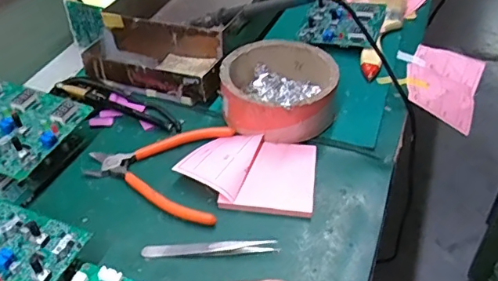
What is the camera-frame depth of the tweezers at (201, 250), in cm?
41.7
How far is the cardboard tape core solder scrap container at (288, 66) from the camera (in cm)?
53.5
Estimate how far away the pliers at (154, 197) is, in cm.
48.2
